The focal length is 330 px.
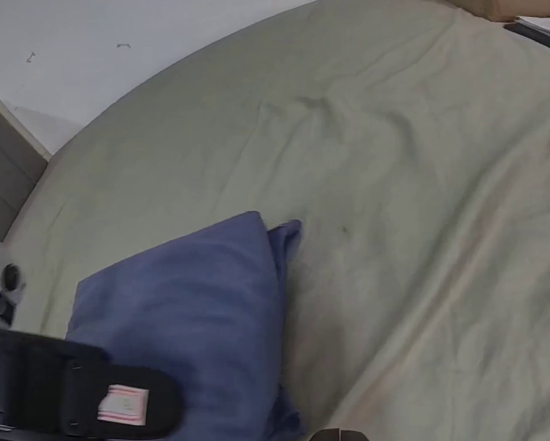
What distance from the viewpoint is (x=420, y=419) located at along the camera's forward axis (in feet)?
0.47

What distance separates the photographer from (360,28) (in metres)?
0.57

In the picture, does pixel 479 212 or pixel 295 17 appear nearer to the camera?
pixel 479 212

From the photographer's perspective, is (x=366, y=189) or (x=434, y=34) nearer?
(x=366, y=189)

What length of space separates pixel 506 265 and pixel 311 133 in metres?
0.25

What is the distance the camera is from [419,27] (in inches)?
19.29

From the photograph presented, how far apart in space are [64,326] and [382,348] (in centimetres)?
38.6

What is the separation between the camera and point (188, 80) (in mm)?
771

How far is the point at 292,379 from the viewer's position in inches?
7.59

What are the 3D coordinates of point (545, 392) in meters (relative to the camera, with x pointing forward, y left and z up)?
(0.119, -0.147, -0.087)

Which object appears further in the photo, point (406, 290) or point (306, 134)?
point (306, 134)

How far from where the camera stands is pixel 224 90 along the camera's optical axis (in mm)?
588

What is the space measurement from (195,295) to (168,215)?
181mm

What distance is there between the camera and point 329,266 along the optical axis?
238 millimetres

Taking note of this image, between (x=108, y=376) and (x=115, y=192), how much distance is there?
0.45 metres

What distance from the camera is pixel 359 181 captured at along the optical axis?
0.28m

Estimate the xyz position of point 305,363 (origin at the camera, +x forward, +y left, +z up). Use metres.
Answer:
(0.197, -0.018, -0.091)

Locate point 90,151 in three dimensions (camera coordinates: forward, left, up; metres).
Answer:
(0.817, 0.502, 0.206)

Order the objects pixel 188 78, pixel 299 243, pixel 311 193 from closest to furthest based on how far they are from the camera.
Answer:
pixel 299 243
pixel 311 193
pixel 188 78

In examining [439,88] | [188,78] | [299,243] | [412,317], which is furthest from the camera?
[188,78]

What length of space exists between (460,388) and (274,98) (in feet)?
1.42

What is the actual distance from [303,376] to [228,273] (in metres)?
0.09

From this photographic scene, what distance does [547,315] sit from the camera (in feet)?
0.47
